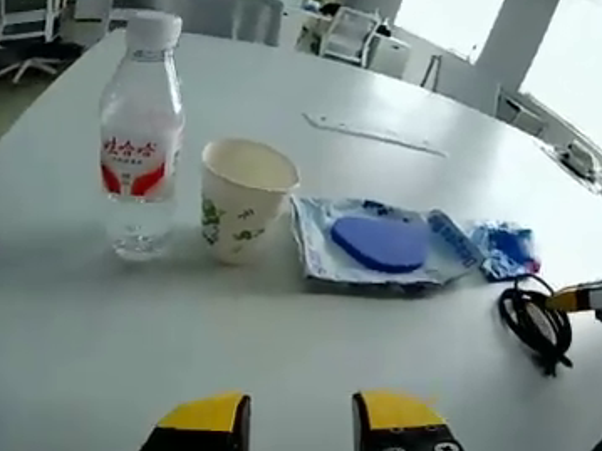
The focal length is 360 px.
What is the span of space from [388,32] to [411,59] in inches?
25.33

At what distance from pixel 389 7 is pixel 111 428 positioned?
5.37 metres

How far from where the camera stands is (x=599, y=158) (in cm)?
186.6

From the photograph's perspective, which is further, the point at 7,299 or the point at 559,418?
the point at 559,418

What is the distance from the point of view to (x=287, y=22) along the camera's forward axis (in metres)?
2.94

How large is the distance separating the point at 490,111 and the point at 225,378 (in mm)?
1889

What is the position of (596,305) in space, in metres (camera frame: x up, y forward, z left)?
(-0.082, 0.276, -0.318)

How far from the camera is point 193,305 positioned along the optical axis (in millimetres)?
237

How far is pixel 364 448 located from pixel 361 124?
0.61m

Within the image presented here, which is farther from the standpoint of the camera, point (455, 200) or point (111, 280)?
point (455, 200)

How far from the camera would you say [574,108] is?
2076 mm

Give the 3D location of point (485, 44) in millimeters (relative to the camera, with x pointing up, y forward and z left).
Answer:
(1788, 2798, -1787)

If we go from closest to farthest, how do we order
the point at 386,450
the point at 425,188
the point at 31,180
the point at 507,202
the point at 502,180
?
the point at 386,450, the point at 31,180, the point at 425,188, the point at 507,202, the point at 502,180

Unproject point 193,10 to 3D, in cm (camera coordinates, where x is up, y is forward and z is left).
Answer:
(68.5, 94.2, 33.9)

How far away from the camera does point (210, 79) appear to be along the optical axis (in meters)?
0.61

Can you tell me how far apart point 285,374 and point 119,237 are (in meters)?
0.15

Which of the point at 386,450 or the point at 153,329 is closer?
the point at 386,450

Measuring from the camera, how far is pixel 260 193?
0.23 meters

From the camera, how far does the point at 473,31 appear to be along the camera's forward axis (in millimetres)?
3005

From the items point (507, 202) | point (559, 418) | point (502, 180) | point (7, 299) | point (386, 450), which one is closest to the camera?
point (386, 450)

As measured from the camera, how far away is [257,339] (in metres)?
0.23

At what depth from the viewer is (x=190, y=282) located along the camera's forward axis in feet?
0.83

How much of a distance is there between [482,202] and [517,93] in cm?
277.9
